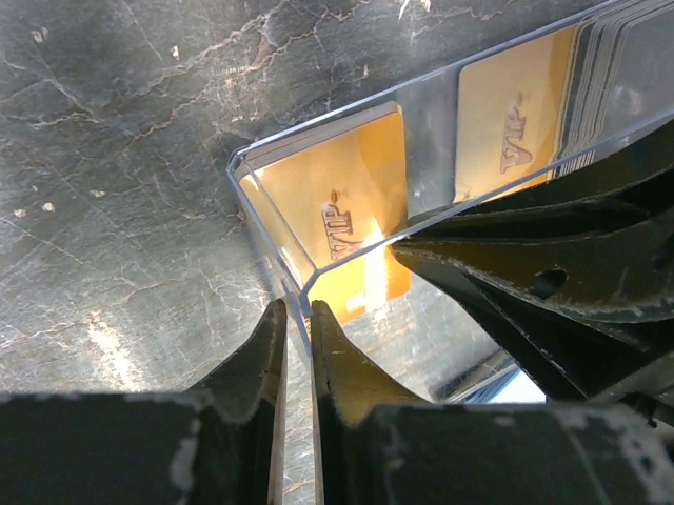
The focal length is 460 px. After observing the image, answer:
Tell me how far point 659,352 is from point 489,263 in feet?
0.151

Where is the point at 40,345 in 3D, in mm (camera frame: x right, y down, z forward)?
(-100, 31, 146)

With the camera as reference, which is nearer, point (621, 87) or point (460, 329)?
point (621, 87)

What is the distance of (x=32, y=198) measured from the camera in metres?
0.118

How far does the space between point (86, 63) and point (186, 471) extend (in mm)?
110

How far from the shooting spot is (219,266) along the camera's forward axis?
6.38 inches

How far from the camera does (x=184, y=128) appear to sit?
0.127 metres

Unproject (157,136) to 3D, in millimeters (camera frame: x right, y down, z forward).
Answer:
(-50, -33, 125)

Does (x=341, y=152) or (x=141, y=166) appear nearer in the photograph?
(x=141, y=166)

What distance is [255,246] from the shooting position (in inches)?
6.47

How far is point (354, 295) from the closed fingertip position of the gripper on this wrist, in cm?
3.9

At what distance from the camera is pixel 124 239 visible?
0.138 meters

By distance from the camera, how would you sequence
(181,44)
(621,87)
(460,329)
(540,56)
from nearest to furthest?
(181,44), (540,56), (621,87), (460,329)

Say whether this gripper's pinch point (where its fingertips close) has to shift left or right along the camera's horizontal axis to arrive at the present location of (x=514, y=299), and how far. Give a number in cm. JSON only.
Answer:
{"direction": "right", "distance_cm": 6.5}

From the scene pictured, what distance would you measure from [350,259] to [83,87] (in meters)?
0.098

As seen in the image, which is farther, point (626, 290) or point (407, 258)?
point (407, 258)

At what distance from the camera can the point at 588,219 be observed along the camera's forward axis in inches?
4.40

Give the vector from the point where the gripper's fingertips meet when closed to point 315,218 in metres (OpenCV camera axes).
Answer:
(0.005, -0.030, 0.004)

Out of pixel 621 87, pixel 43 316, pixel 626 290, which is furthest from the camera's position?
pixel 621 87

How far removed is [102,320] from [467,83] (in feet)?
0.498

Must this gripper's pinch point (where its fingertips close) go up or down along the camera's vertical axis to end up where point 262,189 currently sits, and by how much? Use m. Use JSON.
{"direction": "up", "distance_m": 0.039}

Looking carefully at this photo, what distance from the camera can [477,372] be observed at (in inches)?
12.33

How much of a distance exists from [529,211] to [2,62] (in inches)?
5.32

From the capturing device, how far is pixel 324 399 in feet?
0.245

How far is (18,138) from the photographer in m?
0.108

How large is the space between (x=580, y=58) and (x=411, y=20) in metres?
0.080

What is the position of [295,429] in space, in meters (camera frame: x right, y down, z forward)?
(-0.007, 0.029, 0.074)
